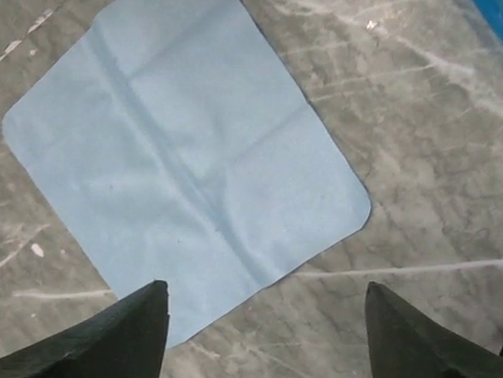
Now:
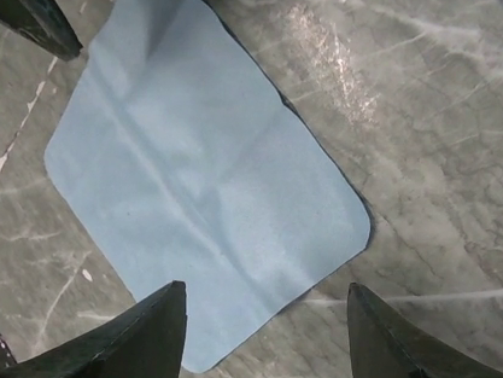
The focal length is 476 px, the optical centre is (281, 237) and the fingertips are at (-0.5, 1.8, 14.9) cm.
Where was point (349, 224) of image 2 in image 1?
[349, 207]
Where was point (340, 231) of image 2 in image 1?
[340, 213]
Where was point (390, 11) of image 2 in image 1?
[408, 42]
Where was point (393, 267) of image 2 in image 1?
[382, 245]
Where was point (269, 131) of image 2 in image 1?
[288, 123]
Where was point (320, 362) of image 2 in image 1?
[302, 329]
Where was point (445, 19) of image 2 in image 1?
[450, 57]
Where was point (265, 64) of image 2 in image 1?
[292, 66]
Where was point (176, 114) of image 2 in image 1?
[190, 96]
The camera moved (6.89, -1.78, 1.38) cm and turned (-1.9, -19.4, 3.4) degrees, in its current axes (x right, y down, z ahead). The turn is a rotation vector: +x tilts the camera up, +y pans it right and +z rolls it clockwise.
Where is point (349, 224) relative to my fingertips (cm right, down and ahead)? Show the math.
Same point in image 1: (349, 207)
Lens distortion: small
With the camera's turn undone = (349, 207) rotated by (1.9, 19.4, -3.4) degrees = (527, 177)
Disparity in x = 527 - 349 = 178 px
Pixels from centre = 527 - 281 = 246 px
Depth = (focal length * move right - pixels from centre * move ahead) / disparity = (476 * 6.89 - 246 * 1.38) / 178 = (3279.64 - 339.48) / 178 = 2940.16 / 178 = 16.5 cm
Right of the camera = (x - centre x) * depth / focal length = (349 - 281) * 16.5 / 476 = 2.4 cm
Down from the camera = (y - centre y) * depth / focal length = (224 - 237) * 16.5 / 476 = -0.5 cm
From the fingertips = (right, down, depth) - fingertips = (2.4, -0.5, 16.5) - (-0.5, 1.8, 14.9) = (2.9, -2.3, 1.6) cm
Between the fingers? no
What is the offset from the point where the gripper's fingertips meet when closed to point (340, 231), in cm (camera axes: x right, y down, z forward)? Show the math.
Same point in image 1: (340, 213)
Lens distortion: small
With the camera's turn undone = (340, 213) rotated by (1.9, 19.4, -3.4) degrees = (516, 185)
Disparity in x = 516 - 340 = 176 px
Pixels from centre = 516 - 281 = 235 px
Depth = (focal length * move right - pixels from centre * move ahead) / disparity = (476 * 6.89 - 235 * 1.38) / 176 = (3279.64 - 324.3) / 176 = 2955.34 / 176 = 16.8 cm
Right of the camera = (x - centre x) * depth / focal length = (340 - 281) * 16.8 / 476 = 2.1 cm
Down from the camera = (y - centre y) * depth / focal length = (231 - 237) * 16.8 / 476 = -0.2 cm
From the fingertips = (right, down, depth) - fingertips = (2.1, -0.2, 16.8) - (-0.5, 1.8, 14.9) = (2.6, -2.0, 1.9) cm
Between the fingers? no
